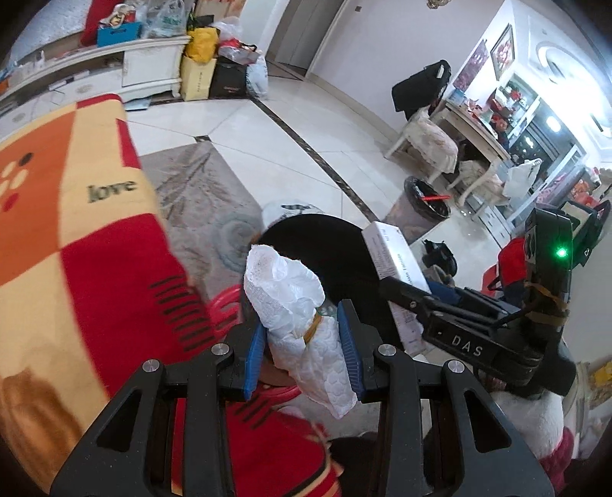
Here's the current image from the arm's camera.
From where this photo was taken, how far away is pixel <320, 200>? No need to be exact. 1120 millimeters or so.
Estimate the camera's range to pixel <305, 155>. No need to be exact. Somewhere near 1321 millimeters.
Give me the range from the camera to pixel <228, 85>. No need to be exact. Roughly 1378 millimeters from the viewpoint.
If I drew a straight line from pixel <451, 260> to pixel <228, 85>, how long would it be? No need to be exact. Straight line: 1893 millimeters.
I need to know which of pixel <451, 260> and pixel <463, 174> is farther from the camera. Probably pixel <463, 174>.
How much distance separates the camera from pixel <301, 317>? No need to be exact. It's roughly 101 millimeters from the lens.
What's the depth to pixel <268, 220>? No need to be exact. 689 millimeters, roughly.
